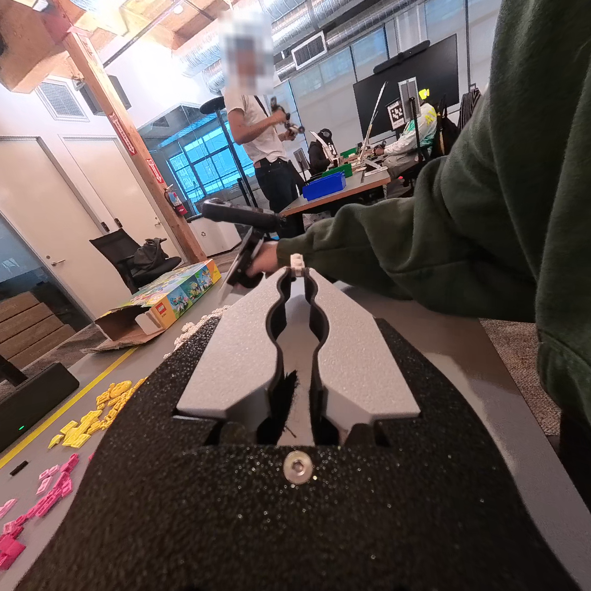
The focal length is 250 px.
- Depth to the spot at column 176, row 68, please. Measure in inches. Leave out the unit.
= 158.9
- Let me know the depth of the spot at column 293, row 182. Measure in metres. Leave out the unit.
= 2.134
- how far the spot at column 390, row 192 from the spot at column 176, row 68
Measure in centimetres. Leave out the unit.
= 401.4
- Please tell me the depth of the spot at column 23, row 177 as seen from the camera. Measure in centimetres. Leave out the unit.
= 311.4
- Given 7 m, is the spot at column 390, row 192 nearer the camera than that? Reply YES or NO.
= YES
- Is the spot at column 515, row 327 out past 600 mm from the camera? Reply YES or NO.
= YES
